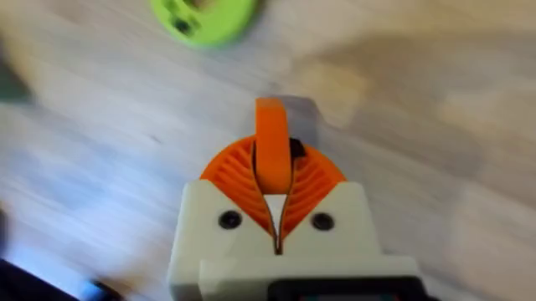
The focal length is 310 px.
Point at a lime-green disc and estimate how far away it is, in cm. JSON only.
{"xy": [209, 25], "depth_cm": 25.2}
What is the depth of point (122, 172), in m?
0.323
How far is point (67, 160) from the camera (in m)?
0.336
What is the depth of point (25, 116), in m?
0.334
